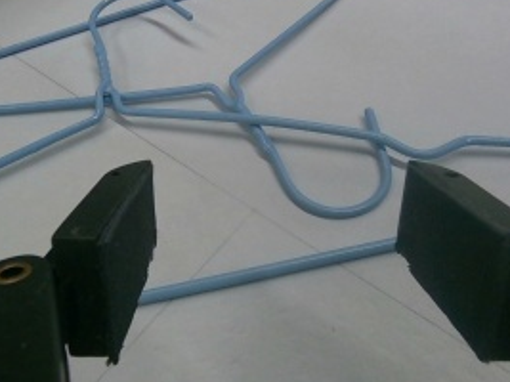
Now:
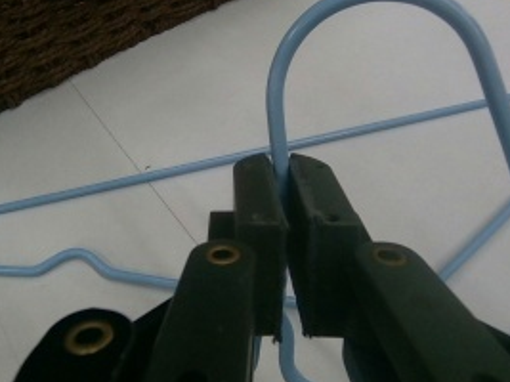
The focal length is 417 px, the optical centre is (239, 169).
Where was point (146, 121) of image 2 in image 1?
[10, 19]
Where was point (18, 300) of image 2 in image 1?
out of view
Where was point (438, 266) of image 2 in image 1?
[257, 57]
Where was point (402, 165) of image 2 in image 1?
[228, 7]
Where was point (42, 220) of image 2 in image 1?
out of view
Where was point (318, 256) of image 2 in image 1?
on the gripper
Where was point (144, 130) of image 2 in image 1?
[8, 25]
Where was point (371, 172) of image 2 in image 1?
[203, 15]
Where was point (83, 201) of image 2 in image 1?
out of view
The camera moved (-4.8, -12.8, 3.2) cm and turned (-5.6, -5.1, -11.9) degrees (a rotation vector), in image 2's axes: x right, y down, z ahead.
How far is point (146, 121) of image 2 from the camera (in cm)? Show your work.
Match in image 1: (10, 19)
Lens distortion: small
With the camera's turn undone = (10, 19) rotated by (5.6, 5.1, 11.9) degrees = (86, -63)
Shift in y = -63 - 121 = -184 px
Pixels from centre = -63 - 169 = -232 px
Depth = (focal length * move down - pixels from centre * move ahead) / shift = (417 * (-12.8) - (-232) * 3.2) / (-184) = (-5337.6 - (-742.4)) / (-184) = -4595.2 / (-184) = 25.0 cm
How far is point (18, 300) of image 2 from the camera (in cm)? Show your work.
Match in image 1: out of view, so can't triangulate
Depth by eye ~ 19.0 cm
